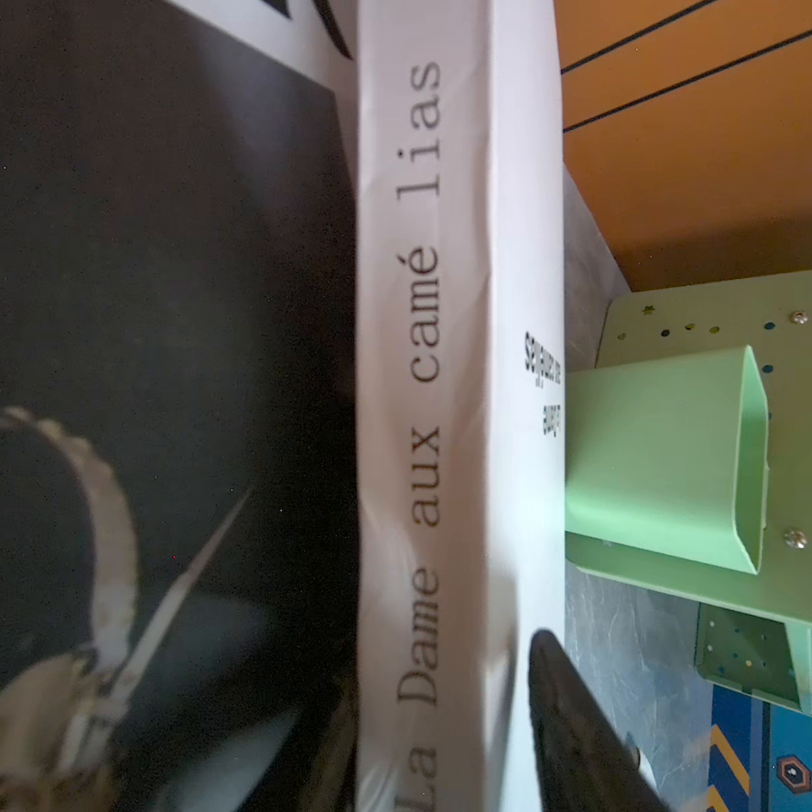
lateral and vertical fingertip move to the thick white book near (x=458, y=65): Right by 2 millimeters, then up by 99 millimeters.
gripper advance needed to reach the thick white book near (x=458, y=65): 22 millimeters.
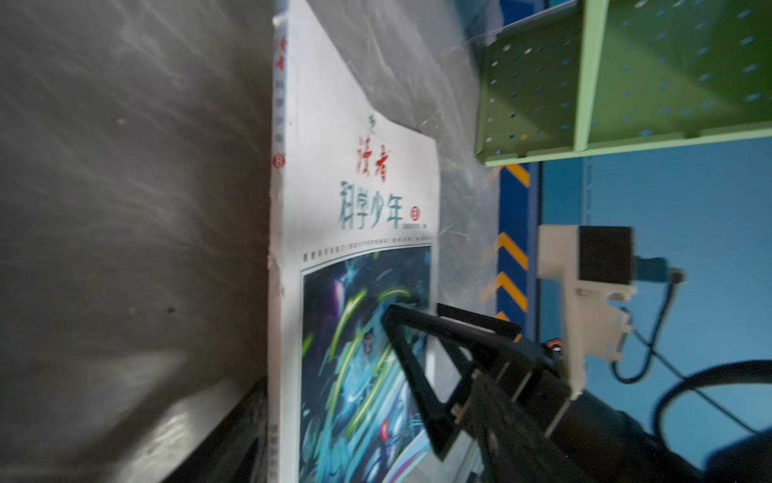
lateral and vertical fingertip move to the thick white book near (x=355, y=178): Left by 10 millimeters, then up by 49 millimeters.
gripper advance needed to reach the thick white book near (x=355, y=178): 81 millimeters.
